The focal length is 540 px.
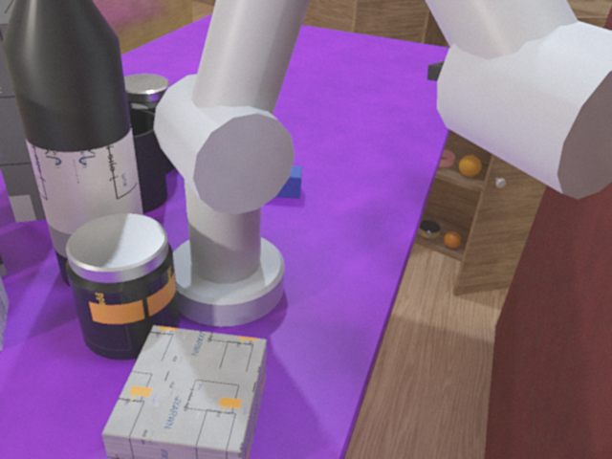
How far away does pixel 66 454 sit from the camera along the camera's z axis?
395 mm

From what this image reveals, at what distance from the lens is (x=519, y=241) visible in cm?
174.4

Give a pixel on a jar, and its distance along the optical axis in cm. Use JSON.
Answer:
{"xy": [121, 283], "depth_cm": 42.0}

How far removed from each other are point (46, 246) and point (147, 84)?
23.2cm

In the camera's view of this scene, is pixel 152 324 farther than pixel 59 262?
No

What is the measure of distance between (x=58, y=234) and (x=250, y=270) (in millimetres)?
179

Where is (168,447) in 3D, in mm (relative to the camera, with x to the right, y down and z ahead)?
(-90, 143, 357)

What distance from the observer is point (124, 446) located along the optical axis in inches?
14.23

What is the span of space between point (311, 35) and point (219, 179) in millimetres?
1006

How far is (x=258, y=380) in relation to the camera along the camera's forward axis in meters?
0.406

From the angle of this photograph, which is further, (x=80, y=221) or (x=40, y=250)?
(x=40, y=250)

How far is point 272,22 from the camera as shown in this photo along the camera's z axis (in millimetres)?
389

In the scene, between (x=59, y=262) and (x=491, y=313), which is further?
(x=491, y=313)

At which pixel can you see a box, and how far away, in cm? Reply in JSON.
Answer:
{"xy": [189, 398], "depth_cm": 38.3}

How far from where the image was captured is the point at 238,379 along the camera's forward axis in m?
0.399

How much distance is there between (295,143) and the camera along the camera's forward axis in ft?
2.735

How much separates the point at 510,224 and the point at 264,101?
1435mm

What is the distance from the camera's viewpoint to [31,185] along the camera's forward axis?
603mm

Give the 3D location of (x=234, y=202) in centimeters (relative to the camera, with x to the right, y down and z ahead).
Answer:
(-5.8, -2.2, 43.9)
